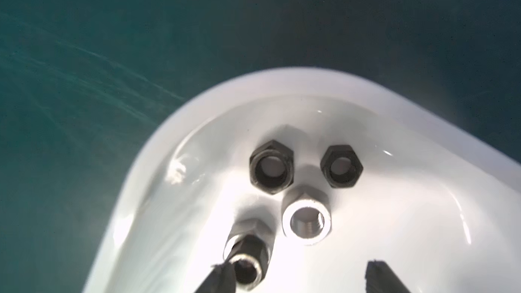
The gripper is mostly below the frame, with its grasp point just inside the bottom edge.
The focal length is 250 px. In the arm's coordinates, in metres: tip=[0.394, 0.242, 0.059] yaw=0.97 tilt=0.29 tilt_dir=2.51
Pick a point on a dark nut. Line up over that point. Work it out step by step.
Dark nut: at (247, 263)
Spot straight below the gripper: (303, 249)
Offset right in the picture ≈ -0.025 m
Offset up in the picture ≈ -0.001 m
Picture right, in the arm's axes = (cos(yaw), sin(yaw)) = (cos(0.97), sin(0.97)) = (0.565, 0.825)
Picture up, in the arm's axes = (-sin(yaw), cos(yaw)) = (-0.825, 0.565)
Move = offset right × picture right + offset up × picture up = -0.025 × (0.565, 0.825) + (-0.001) × (-0.825, 0.565) = (-0.013, -0.021) m
Target = tip + move = (0.394, 0.242) + (-0.013, -0.021) = (0.381, 0.221) m
Length of the move = √((-0.013)² + (-0.021)²) = 0.025 m
Lined up already (within 0.02 m)? 0.025 ≥ 0.02, so no
